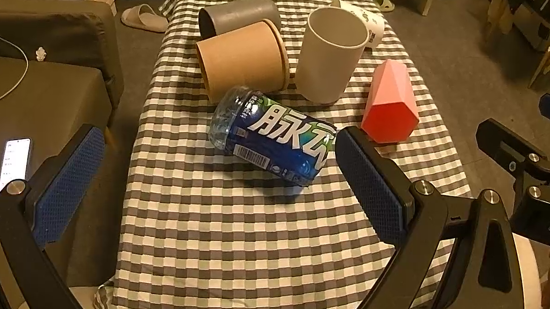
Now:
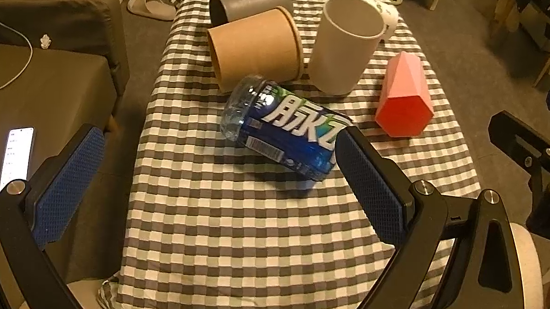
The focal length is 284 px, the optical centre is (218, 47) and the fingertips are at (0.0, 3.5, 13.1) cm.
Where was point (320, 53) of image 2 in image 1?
[306, 64]
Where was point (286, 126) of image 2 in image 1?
[271, 135]
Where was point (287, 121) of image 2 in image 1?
[272, 129]
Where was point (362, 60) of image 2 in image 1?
[347, 69]
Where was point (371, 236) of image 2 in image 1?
[359, 239]
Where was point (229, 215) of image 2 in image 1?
[219, 220]
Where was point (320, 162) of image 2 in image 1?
[306, 169]
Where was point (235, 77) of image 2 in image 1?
[223, 88]
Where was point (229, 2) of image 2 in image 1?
[217, 16]
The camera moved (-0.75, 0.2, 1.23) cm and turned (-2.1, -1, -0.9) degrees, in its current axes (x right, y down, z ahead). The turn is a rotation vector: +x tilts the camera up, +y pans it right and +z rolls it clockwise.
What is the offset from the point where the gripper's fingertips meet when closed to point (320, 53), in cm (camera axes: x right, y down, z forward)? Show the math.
Match in image 1: (306, 64)
Lens distortion: small
Corrected for the turn = (306, 64) rotated by (2.1, 1, 0.9) degrees = (311, 55)
Parallax in x = 311 - 320 = -9 px, too small to triangulate
Depth by eye: about 29.3 cm
Right of the camera: about 11.0 cm
Down from the camera: about 0.7 cm
From the fingertips = (right, down, depth) - fingertips = (11.0, 0.7, 29.3) - (0.0, 3.5, 13.1) = (11.0, -2.8, 16.2) cm
Between the fingers? no
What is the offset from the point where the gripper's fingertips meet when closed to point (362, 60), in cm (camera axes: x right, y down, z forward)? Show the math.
Match in image 1: (347, 69)
Lens distortion: too large to triangulate
Depth by eye: about 27.1 cm
Right of the camera: about 15.1 cm
Down from the camera: about 1.4 cm
From the fingertips = (right, down, depth) - fingertips = (15.1, 1.4, 27.1) - (0.0, 3.5, 13.1) = (15.1, -2.1, 14.0) cm
Between the fingers? no
